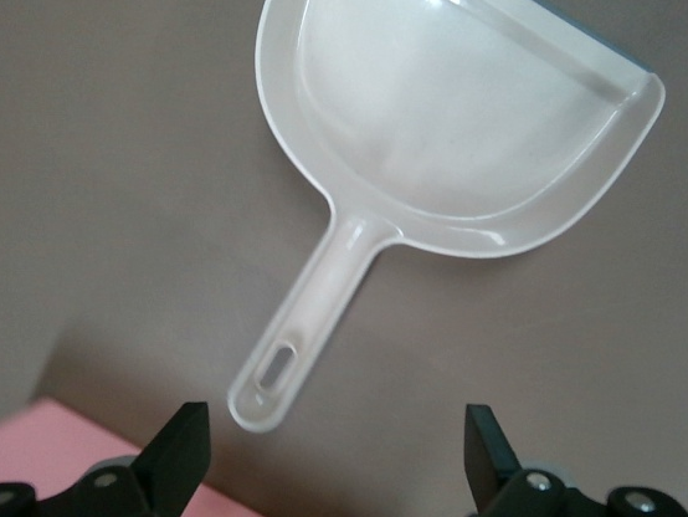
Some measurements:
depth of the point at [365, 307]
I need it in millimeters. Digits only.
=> 338
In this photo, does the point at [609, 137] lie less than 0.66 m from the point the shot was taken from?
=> Yes
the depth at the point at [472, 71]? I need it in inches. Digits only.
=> 11.7
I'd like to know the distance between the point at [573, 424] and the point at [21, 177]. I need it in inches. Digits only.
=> 16.9
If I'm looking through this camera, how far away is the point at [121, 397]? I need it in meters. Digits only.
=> 0.370
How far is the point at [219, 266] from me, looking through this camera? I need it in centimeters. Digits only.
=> 34.3
